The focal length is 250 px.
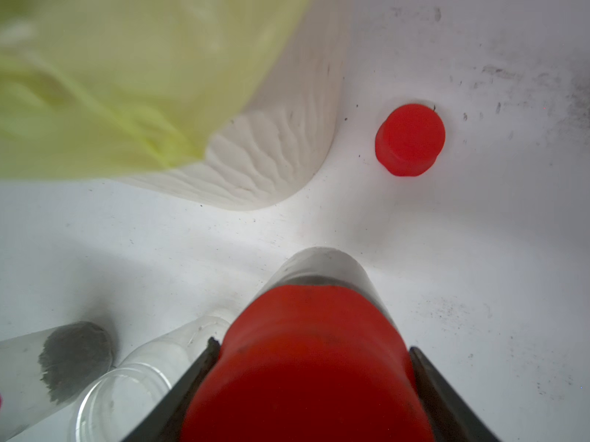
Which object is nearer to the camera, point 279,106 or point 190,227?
point 279,106

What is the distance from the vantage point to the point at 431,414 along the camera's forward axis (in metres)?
0.07

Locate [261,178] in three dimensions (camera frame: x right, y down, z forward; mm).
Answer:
(-24, -29, 186)

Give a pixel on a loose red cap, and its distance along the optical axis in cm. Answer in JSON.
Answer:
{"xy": [410, 139], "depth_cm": 25.2}

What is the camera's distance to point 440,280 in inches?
10.15

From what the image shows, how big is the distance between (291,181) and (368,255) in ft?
0.38

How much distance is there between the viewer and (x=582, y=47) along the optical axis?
10.52 inches

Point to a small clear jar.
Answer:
[321, 263]

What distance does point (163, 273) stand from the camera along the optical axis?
30.4 cm

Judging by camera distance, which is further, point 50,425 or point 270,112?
point 50,425

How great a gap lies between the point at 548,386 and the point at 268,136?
0.35 metres

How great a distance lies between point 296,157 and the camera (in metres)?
0.19

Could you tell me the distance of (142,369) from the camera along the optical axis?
0.18 metres

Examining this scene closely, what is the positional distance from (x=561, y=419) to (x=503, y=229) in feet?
0.59

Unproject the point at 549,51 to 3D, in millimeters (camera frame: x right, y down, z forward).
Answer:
(305, -190, 272)

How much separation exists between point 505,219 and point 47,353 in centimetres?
46.5

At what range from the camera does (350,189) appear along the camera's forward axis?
28.4cm

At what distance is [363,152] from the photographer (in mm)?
287

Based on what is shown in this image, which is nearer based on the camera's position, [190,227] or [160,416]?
[160,416]
